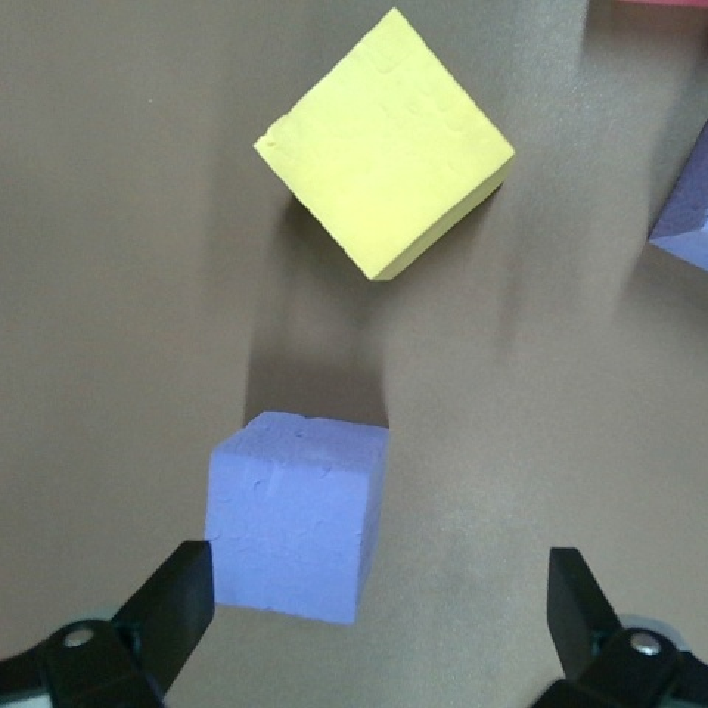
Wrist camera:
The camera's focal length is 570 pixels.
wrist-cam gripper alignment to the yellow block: 1mm to the right and 128mm up.
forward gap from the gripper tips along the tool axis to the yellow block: 31mm.
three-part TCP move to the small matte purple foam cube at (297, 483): 33mm to the left, 15mm up and 40mm forward.
